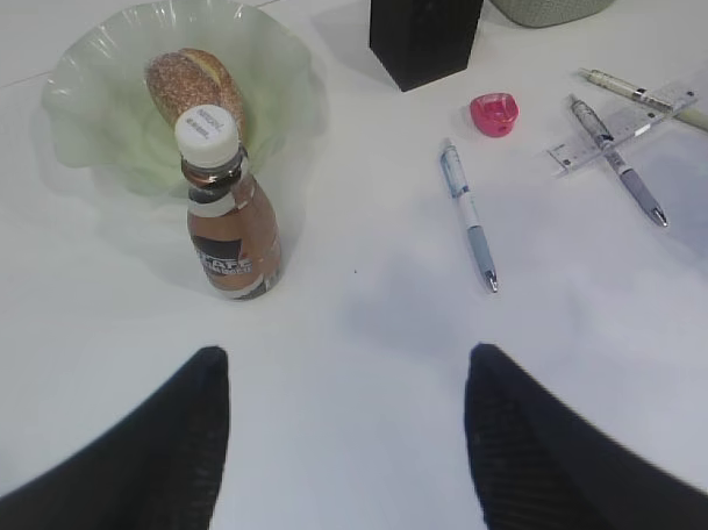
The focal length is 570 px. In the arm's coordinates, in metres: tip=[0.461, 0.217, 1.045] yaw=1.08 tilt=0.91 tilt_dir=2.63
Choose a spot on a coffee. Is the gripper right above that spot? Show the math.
Coffee: at (229, 213)
Spot straight below the gripper: (331, 514)
Gap right in the picture ≈ -0.064 m
Gap up in the picture ≈ 0.151 m
Picture right, in the arm's axes = (cos(yaw), sin(yaw)) = (cos(1.08), sin(1.08)) = (0.471, 0.882)
Picture up, in the arm's axes = (-sin(yaw), cos(yaw)) = (-0.882, 0.471)
Move = gap right × picture right + gap up × picture up = -0.064 × (0.471, 0.882) + 0.151 × (-0.882, 0.471) = (-0.163, 0.015) m
New position = tip + move = (0.461, 0.217) + (-0.163, 0.015) = (0.298, 0.232) m
Distance to move = √((-0.163)² + 0.015²) = 0.164 m
Lined up (within 0.02 m)? 0.164 ≥ 0.02, so no
